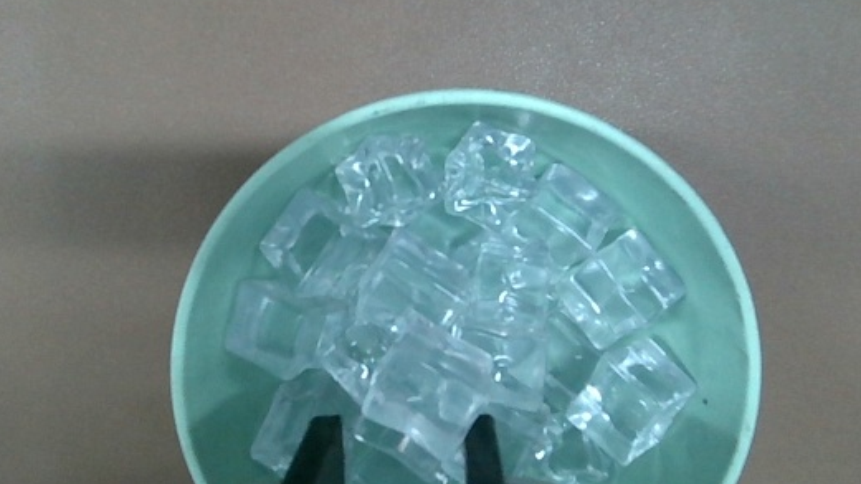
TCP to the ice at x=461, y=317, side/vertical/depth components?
right by 0.016 meters, up by 0.034 meters, forward by 0.004 meters
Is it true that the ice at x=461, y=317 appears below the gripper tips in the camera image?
no
